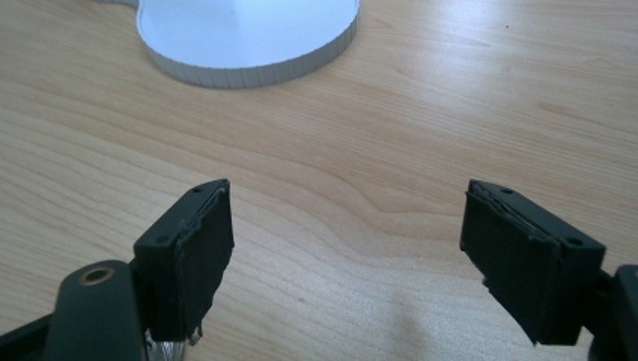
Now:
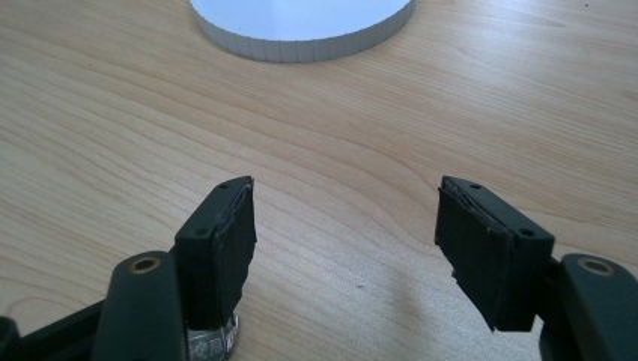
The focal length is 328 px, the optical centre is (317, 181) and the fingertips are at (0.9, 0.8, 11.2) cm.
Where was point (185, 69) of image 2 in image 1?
[135, 99]
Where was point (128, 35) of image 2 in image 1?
[78, 67]
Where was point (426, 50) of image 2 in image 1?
[366, 71]
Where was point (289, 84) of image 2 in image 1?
[236, 109]
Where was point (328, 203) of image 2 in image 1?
[272, 222]
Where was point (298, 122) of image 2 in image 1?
[245, 145]
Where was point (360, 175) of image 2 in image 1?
[302, 192]
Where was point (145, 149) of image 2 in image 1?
[92, 179]
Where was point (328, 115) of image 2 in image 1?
[273, 137]
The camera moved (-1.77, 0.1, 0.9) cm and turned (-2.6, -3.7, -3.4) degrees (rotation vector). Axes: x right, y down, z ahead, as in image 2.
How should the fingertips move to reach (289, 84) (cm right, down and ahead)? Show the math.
Same point in image 1: (236, 109)
Lens distortion: small
With the camera's turn undone = (236, 109) rotated by (2.6, 3.7, 3.4) degrees = (262, 90)
Disparity in x = 262 - 289 = -27 px
Pixels from centre = 262 - 317 = -55 px
Depth = (focal length · move right - pixels from centre · move ahead) / disparity = (328 · (-1.77) - (-55) · 0.9) / (-27) = (-580.56 - (-49.5)) / (-27) = -531.06 / (-27) = 19.7 cm
Right of the camera = (x - centre x) · depth / focal length = (289 - 317) · 19.7 / 328 = -1.7 cm
Down from the camera = (y - centre y) · depth / focal length = (84 - 181) · 19.7 / 328 = -5.8 cm
Offset = (right, down, depth) - fingertips = (-1.7, -5.8, 19.7) - (0.9, 0.8, 11.2) = (-2.6, -6.6, 8.5) cm
Between the fingers? no
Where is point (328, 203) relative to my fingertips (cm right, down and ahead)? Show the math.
Same point in image 1: (272, 222)
Lens distortion: small
With the camera's turn undone = (272, 222) rotated by (2.6, 3.7, 3.4) degrees = (292, 205)
Disparity in x = 292 - 328 = -36 px
Pixels from centre = 292 - 317 = -25 px
Depth = (focal length · move right - pixels from centre · move ahead) / disparity = (328 · (-1.77) - (-25) · 0.9) / (-36) = (-580.56 - (-22.5)) / (-36) = -558.06 / (-36) = 15.5 cm
Right of the camera = (x - centre x) · depth / focal length = (328 - 317) · 15.5 / 328 = 0.5 cm
Down from the camera = (y - centre y) · depth / focal length = (203 - 181) · 15.5 / 328 = 1.0 cm
Offset = (right, down, depth) - fingertips = (0.5, 1.0, 15.5) - (0.9, 0.8, 11.2) = (-0.4, 0.2, 4.3) cm
Between the fingers? no
